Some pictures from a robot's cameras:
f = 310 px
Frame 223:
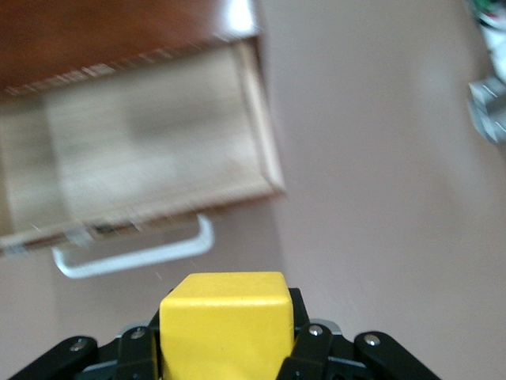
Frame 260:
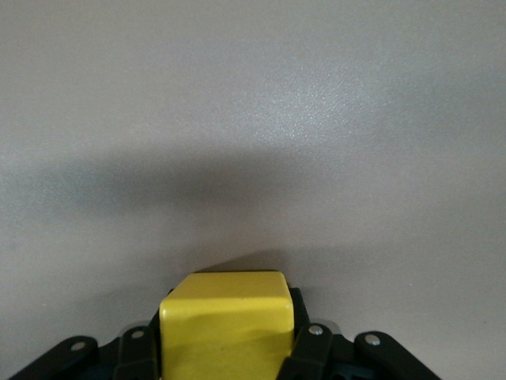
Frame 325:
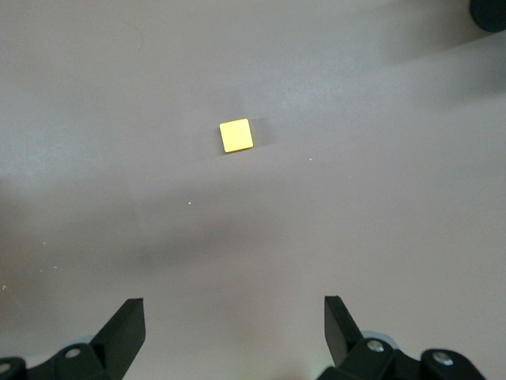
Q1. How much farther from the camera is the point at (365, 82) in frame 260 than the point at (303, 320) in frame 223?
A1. 2.3 cm

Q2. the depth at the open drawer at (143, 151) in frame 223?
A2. approx. 35.3 cm

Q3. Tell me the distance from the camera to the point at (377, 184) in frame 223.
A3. approx. 44.9 cm

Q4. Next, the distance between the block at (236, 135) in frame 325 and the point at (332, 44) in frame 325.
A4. approx. 23.7 cm

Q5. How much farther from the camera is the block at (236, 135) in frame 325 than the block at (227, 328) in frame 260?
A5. 41.3 cm

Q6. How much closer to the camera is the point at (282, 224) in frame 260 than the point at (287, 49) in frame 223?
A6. 32.5 cm

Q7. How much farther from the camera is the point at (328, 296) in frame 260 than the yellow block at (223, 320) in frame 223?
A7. 4.7 cm

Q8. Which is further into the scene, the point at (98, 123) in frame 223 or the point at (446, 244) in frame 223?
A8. the point at (446, 244) in frame 223

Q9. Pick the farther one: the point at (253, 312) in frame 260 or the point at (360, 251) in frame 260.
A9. the point at (360, 251) in frame 260

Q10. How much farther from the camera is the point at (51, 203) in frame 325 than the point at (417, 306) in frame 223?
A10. 17.2 cm

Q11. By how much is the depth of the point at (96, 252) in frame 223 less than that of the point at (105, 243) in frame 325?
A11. 15.1 cm

